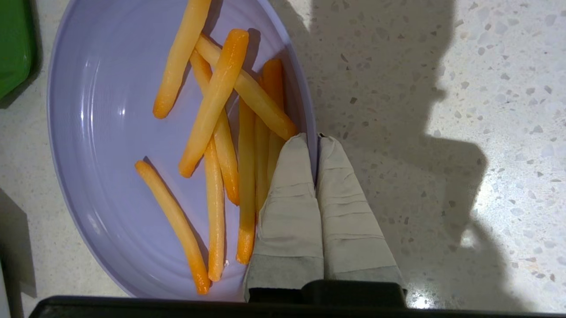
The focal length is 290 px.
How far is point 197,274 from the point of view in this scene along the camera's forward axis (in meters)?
0.18

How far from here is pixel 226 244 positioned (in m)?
0.18

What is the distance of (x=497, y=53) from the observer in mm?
126

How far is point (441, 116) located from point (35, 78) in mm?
314

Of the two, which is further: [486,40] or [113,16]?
[113,16]

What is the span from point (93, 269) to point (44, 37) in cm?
20.7

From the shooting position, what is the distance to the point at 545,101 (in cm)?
12.2

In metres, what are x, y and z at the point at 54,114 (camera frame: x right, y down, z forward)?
(-0.159, -0.031, 0.195)

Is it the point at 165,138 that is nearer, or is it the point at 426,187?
the point at 426,187

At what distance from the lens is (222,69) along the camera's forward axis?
0.461 feet

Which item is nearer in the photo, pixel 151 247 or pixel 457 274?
pixel 457 274

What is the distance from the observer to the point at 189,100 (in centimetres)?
18.5

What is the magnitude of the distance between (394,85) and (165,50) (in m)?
0.14

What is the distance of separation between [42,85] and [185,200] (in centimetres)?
17.5

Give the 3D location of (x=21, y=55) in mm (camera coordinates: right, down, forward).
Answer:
(-222, -88, 238)

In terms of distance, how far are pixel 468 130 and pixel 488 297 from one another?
0.09m

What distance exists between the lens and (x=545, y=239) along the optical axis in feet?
0.42

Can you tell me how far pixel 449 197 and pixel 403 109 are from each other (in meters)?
0.05

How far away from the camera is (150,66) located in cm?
19.3

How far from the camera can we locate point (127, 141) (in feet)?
0.68

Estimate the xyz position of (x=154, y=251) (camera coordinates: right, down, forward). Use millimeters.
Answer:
(-91, 65, 200)
